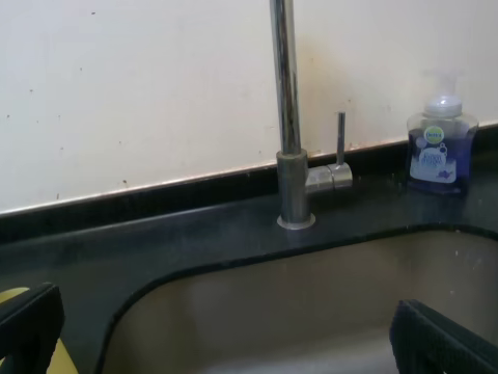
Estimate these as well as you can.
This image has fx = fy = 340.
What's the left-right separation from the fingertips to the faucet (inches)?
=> Right 3.5 inches.
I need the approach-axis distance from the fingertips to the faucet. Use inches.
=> Approximately 12.3 inches.
